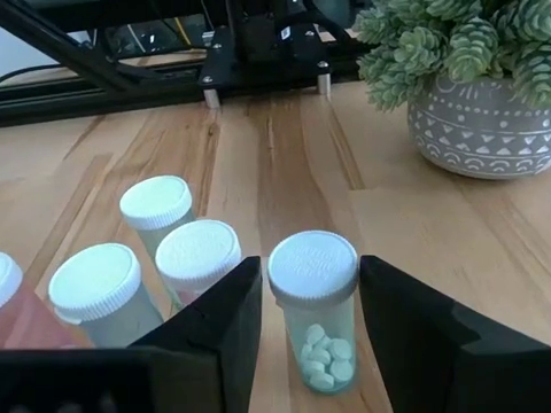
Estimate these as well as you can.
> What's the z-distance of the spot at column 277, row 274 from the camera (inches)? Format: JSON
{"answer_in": 4.1}
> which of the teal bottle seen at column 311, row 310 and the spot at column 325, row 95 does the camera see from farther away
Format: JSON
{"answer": "spot at column 325, row 95"}
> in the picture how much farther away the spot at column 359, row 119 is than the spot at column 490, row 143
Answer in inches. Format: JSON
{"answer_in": 4.3}
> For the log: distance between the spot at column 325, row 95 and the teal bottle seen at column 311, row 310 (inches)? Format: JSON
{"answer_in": 10.9}
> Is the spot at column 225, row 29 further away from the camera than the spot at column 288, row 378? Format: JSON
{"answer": true}
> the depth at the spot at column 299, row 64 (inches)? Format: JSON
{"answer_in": 13.5}
